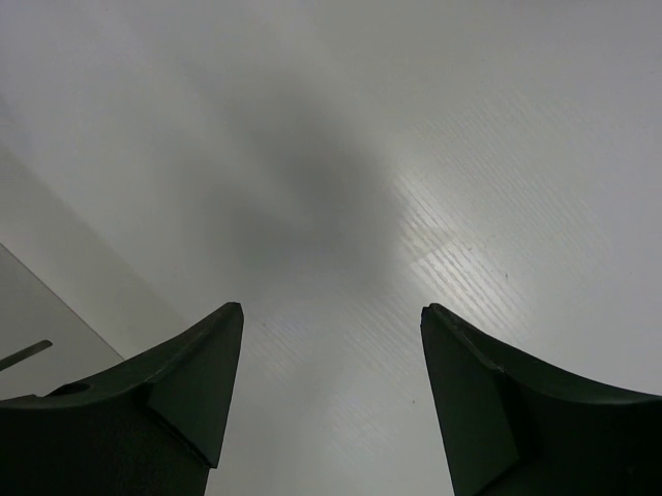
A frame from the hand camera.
In this image, the depth of the surface at x=576, y=118 is roughly 0.251m.
The camera is separated from the surface at x=161, y=178 by 0.271m.
A straight line from the surface at x=161, y=178 to the surface at x=576, y=118 would be 0.269m long.
